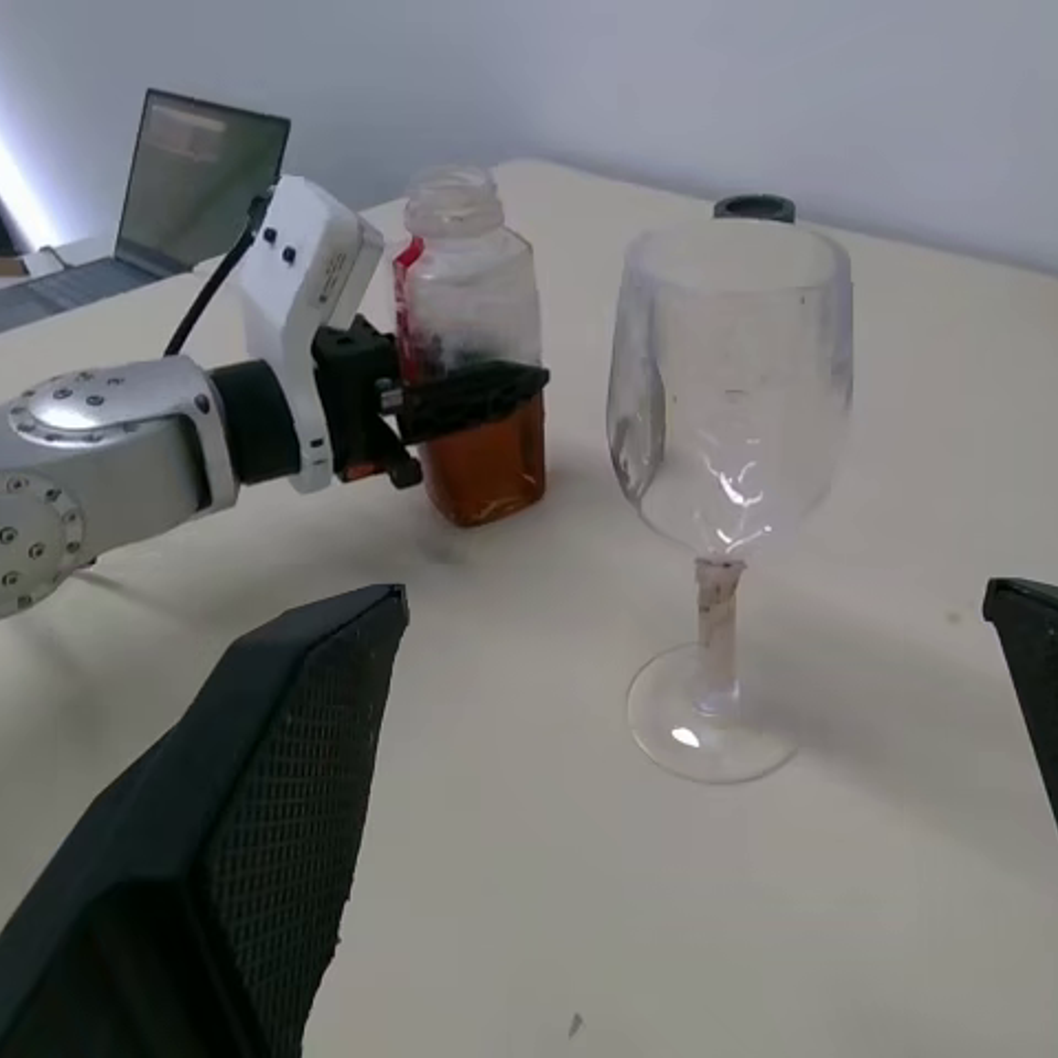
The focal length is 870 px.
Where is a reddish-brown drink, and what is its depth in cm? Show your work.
Location: (494, 461)
Endpoints: (431, 494), (542, 446)
Apparent size = √((542 - 431)² + (494 - 446)²) = 121 px
Real size ≈ 5.8 cm
Depth = focal length · real size / apparent size = 870 · 5.8 / 121 = 41.7 cm
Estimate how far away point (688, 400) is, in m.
0.217
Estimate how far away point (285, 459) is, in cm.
34.8
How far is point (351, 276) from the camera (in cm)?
32.6
